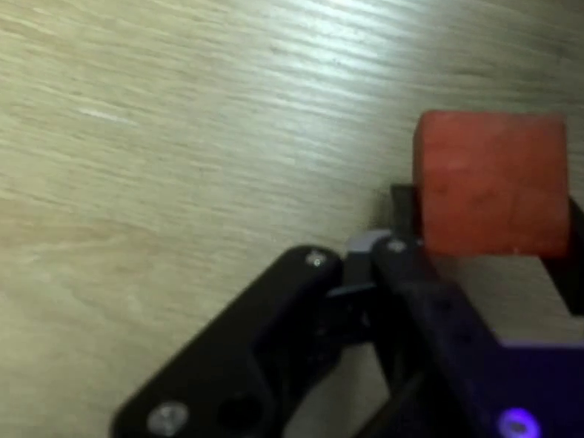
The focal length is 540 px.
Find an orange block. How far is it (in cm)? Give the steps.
Location: (492, 181)
Edge pixels: (490, 254), (492, 113)
Size in pixels = √((492 - 490)² + (254 - 113)²) = 141 px
Actual size ≈ 4.1 cm
Depth = focal length × actual size / size in pixels = 540 × 4.1 / 141 = 15.7 cm
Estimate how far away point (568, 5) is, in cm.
25.1
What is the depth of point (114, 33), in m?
0.226
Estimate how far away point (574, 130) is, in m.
0.247
